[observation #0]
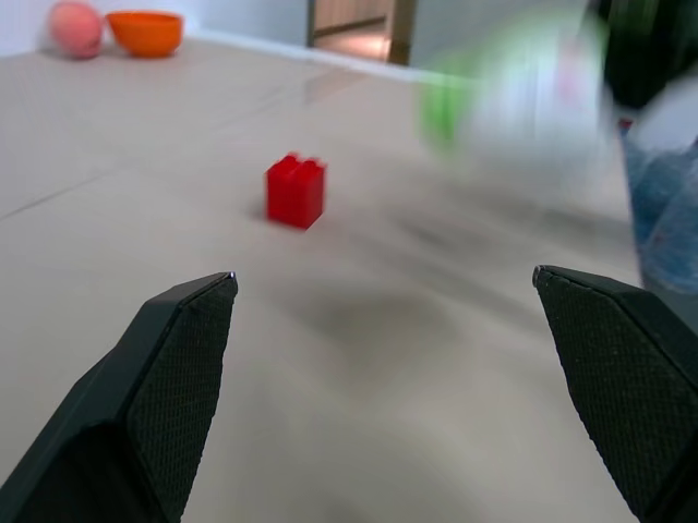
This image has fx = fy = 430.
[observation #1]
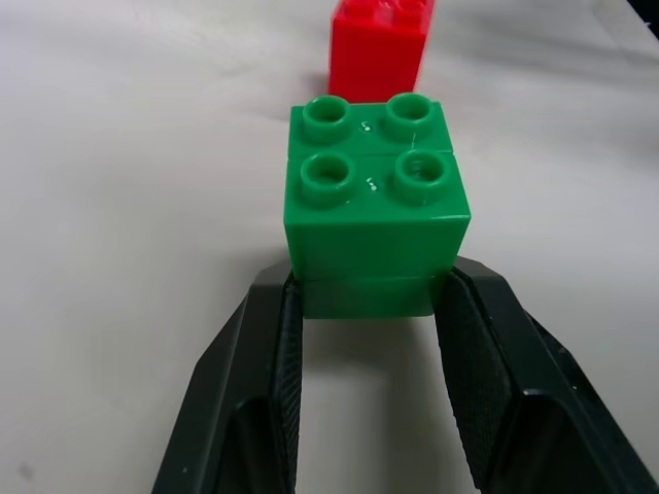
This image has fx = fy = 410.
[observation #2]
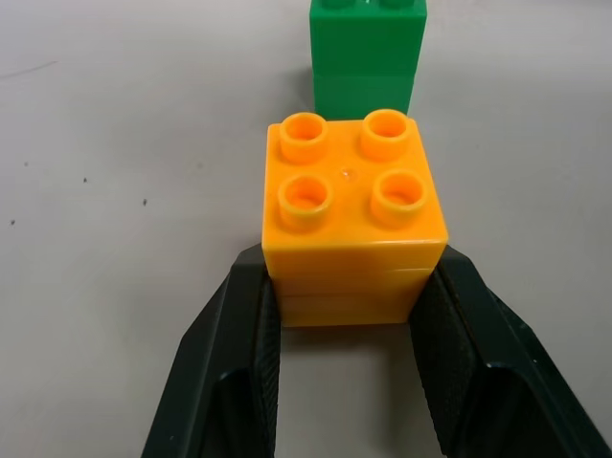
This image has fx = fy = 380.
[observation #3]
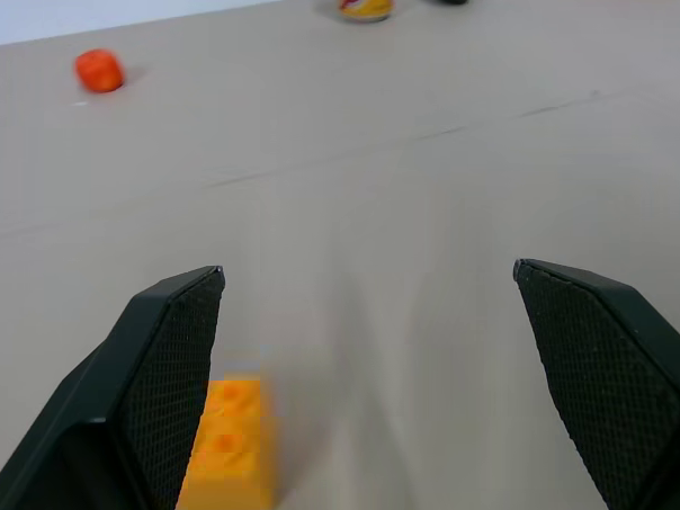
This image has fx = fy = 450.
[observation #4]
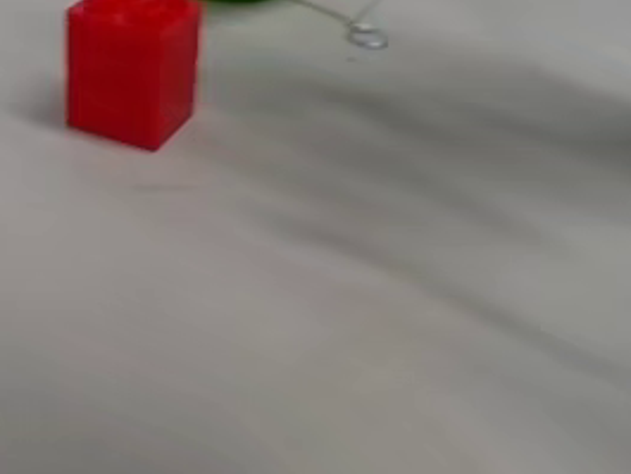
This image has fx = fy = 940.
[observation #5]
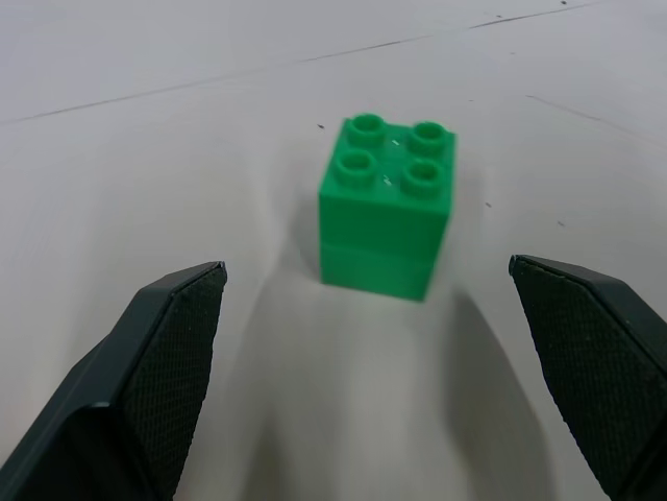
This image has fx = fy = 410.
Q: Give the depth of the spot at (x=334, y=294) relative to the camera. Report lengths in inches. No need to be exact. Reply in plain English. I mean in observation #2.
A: Its depth is about 3 inches.
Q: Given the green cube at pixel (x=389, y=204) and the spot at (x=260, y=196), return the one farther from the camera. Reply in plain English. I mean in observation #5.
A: The spot at (x=260, y=196), it's more distant.
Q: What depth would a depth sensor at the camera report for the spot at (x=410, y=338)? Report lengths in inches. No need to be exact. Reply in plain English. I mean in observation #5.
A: Close to 4 inches.
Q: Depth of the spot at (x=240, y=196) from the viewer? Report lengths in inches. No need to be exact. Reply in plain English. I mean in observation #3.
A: Roughly 11 inches from the viewpoint.
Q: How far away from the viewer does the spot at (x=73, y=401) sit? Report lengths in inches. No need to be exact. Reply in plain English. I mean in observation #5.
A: About 2 inches from the camera.
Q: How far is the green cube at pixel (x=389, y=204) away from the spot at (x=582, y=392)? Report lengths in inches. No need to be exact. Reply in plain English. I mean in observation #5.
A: ~2 inches
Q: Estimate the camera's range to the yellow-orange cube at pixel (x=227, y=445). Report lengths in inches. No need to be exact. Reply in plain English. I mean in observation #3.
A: It's roughly 5 inches from the lens.
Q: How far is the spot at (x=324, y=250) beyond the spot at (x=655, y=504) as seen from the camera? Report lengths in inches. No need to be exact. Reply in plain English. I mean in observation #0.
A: It's 8 inches farther away.
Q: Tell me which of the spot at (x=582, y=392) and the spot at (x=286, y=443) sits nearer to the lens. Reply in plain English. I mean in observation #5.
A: Looks like the spot at (x=582, y=392).
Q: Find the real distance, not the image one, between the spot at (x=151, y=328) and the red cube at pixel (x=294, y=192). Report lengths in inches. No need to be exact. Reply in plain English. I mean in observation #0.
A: About 8 inches apart.
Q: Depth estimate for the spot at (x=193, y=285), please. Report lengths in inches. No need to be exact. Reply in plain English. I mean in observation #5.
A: About 3 inches from the camera.
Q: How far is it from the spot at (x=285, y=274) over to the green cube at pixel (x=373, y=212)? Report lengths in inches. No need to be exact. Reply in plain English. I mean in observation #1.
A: I'd say 1 inch.
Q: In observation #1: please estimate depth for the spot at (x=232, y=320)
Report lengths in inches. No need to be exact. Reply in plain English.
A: About 3 inches.
